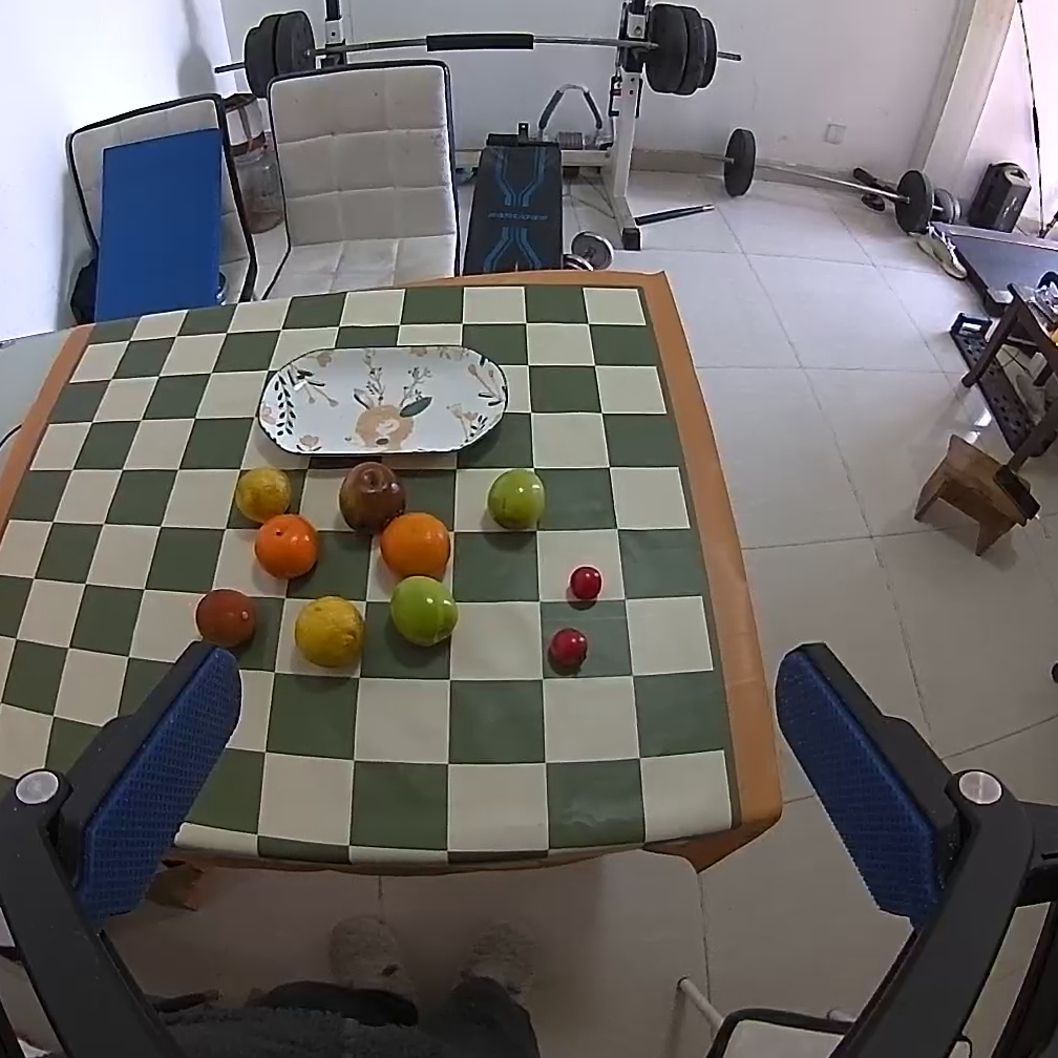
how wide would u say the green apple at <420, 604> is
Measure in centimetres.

5.7 cm.

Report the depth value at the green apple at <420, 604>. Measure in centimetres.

53.7 cm.

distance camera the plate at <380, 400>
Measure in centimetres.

72.7 cm.

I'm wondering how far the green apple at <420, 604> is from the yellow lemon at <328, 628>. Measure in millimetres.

81 mm.

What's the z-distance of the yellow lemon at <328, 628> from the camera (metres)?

0.516 m.

